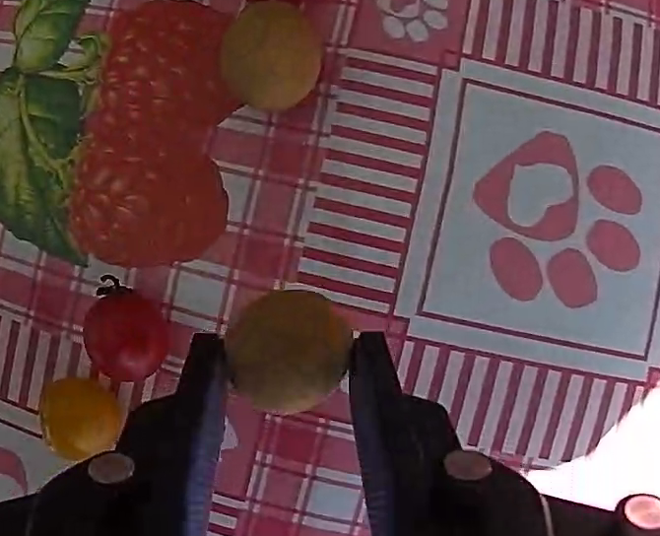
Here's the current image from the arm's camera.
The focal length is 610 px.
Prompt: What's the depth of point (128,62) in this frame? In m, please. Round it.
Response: Maybe 0.16 m.

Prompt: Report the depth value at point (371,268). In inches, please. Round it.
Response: I'd estimate 6 in.

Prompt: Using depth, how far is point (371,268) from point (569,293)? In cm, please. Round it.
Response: I get 5 cm.

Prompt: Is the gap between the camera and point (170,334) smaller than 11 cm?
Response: no

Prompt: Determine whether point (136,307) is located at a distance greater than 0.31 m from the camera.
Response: no

